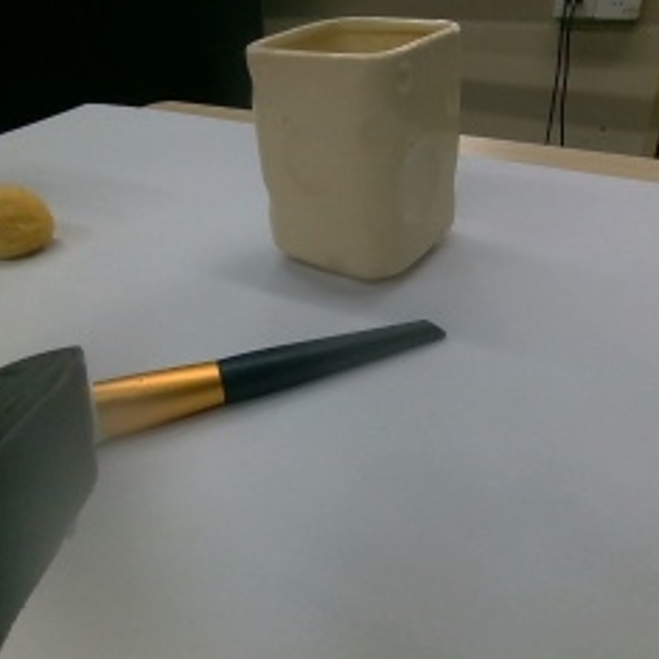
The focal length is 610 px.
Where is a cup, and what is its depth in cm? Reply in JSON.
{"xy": [354, 74], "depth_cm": 24.3}
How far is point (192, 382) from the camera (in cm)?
23.0
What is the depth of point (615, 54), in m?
1.30
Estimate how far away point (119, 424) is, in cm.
22.3
